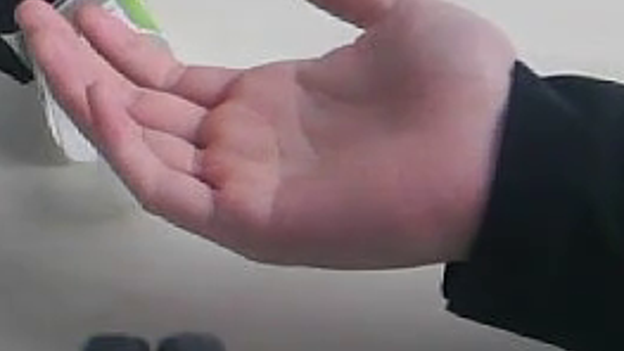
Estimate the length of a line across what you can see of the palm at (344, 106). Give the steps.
Real span ≈ 13.3 cm
Endpoints: (62, 106), (499, 106)
Span in pixels = 499 - 62 = 437 px
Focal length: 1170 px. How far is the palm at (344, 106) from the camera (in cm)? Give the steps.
Distance from the camera = focal length * real span / span in pixels = 1170 * 13.3 / 437 = 35.6 cm
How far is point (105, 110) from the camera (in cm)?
36.3
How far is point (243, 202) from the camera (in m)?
0.340
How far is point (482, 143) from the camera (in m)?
0.320
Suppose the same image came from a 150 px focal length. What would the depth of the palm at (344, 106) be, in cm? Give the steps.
Distance from the camera = focal length * real span / span in pixels = 150 * 13.3 / 437 = 4.6 cm
